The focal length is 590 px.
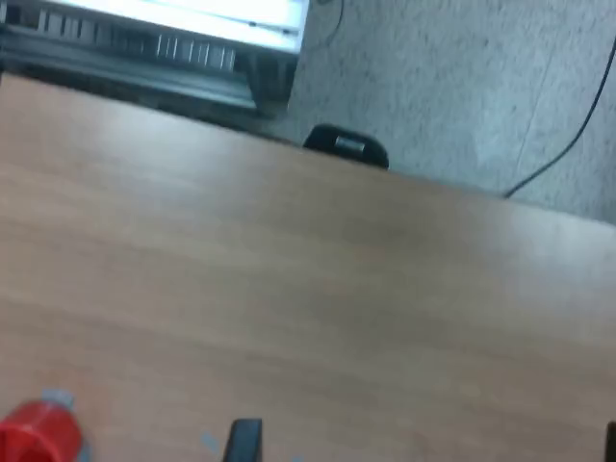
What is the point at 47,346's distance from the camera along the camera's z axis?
0.596m

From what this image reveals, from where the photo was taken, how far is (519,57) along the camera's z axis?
1.299 m

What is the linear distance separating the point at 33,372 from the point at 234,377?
0.658 ft

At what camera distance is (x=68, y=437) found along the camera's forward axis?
22.61 inches

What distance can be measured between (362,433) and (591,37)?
1.097 m

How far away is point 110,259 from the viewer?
1.934ft

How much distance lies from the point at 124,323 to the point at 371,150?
462 millimetres

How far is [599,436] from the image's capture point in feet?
2.097

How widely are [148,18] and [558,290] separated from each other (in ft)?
1.574

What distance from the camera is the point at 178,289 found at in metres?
0.596

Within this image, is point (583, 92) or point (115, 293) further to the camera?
point (583, 92)

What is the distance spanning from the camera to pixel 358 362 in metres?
0.615

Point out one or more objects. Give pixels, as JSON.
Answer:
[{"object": "red bin", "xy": [36, 435]}]

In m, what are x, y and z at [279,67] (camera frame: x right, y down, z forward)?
(-0.028, -0.169, 0.602)

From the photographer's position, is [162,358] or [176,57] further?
[176,57]

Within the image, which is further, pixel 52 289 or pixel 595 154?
pixel 595 154

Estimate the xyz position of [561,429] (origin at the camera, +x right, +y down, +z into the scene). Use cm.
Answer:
(27.2, 21.1, 63.6)

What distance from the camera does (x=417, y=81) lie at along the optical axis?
4.202ft
